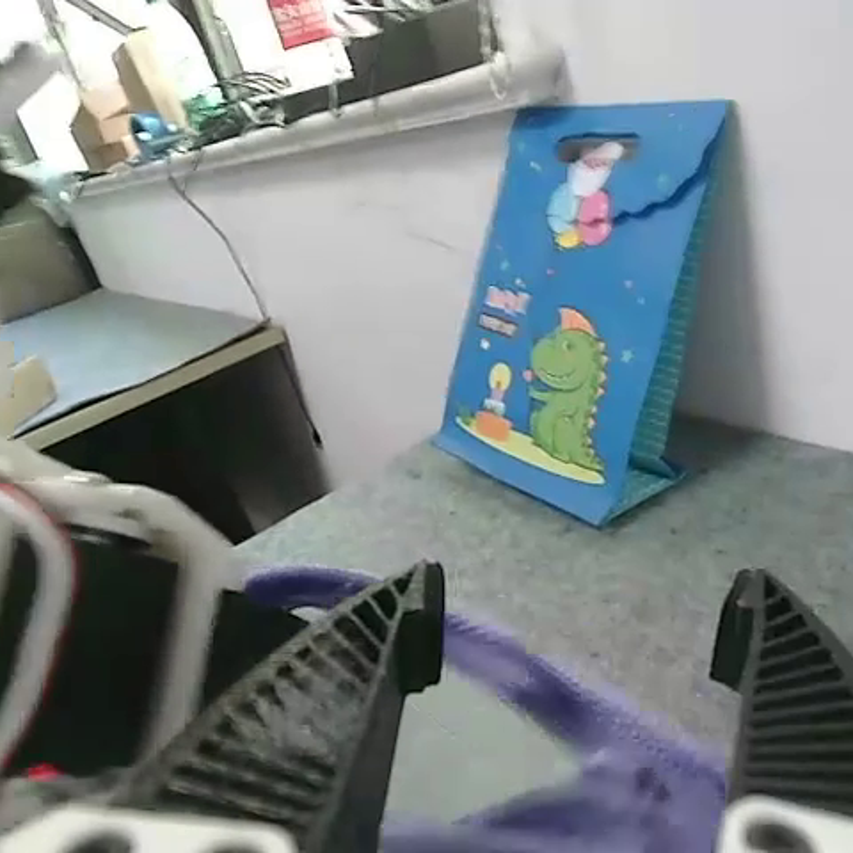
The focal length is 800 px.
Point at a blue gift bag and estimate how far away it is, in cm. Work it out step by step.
Pixel: (596, 304)
Endpoints: (552, 504), (607, 105)
Apparent size = sqrt((607 - 552)^2 + (504 - 105)^2) = 403 px
Actual size ≈ 26.7 cm
Distance from the camera = focal length * actual size / apparent size = 800 * 26.7 / 403 = 53.0 cm
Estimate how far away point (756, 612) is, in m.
0.109
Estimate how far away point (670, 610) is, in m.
0.420
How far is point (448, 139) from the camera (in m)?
0.685
